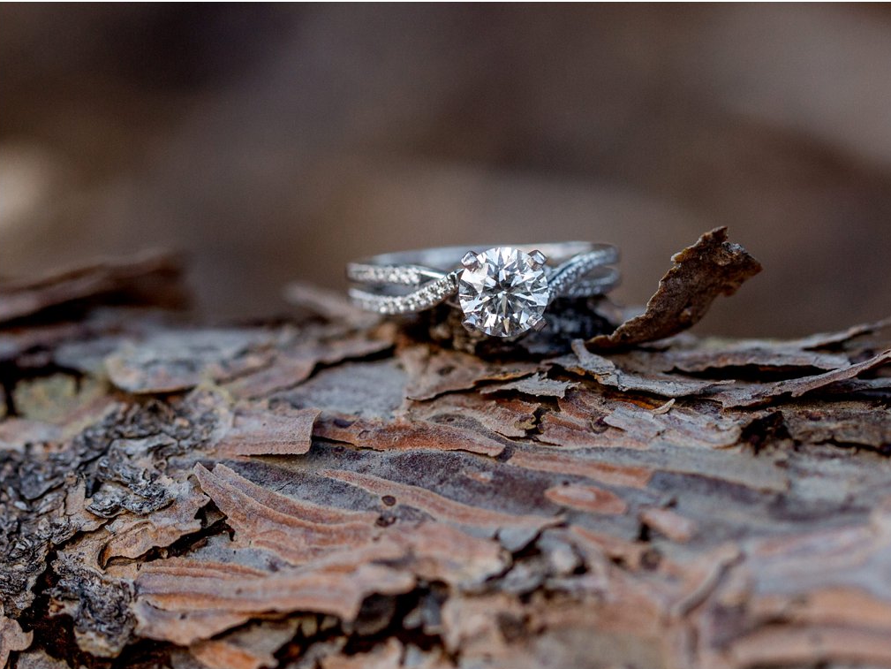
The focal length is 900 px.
Estimate the physical length of the diamond ring at (x=486, y=280) from the picture.
0.020 meters
How long does the white gold band at (x=446, y=272) measure from end to end?
0.021 meters
How much distance lies between the solitaire diamond at (x=503, y=291) and the white gold band at (x=446, y=272), point to point?
0.009 meters
